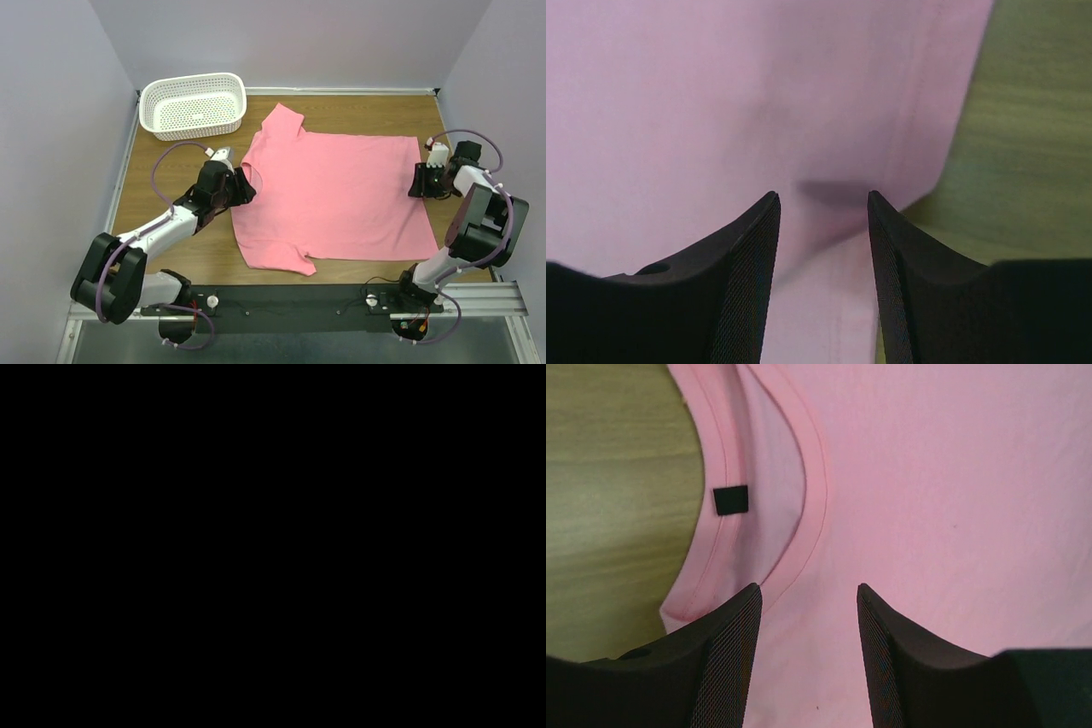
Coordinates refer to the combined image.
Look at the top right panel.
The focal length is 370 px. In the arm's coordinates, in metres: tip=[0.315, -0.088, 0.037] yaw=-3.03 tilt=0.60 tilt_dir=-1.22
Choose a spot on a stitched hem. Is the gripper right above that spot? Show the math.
Stitched hem: pixel (932, 104)
Going straight down, the gripper lands at: (830, 182)
Gap right in the image ≈ 0.043 m
Gap up in the image ≈ 0.036 m
Image right, in the arm's axes = (cos(yaw), sin(yaw)) = (cos(-3.03), sin(-3.03)) = (-0.994, -0.111)
Image up, in the arm's axes = (-sin(yaw), cos(yaw)) = (0.111, -0.994)
Move = gap right × image right + gap up × image up = 0.043 × (-0.994, -0.111) + 0.036 × (0.111, -0.994) = (-0.039, -0.041) m
New position = tip + move = (0.315, -0.088) + (-0.039, -0.041) = (0.276, -0.129) m
Length of the move = √((-0.039)² + (-0.041)²) = 0.057 m
Lined up (within 0.02 m)? 0.057 ≥ 0.02, so no
